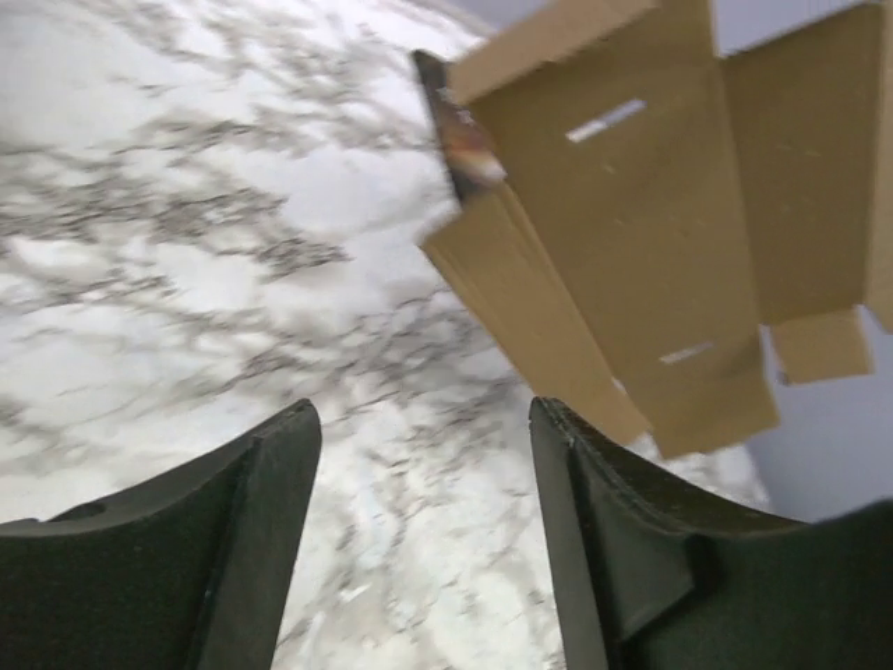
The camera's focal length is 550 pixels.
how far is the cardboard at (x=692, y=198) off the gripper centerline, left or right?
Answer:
Right: 11.6cm.
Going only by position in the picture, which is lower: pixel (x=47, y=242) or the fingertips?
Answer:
The fingertips.
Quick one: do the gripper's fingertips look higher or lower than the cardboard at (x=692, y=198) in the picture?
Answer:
Lower.
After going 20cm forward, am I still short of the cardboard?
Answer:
Nope.
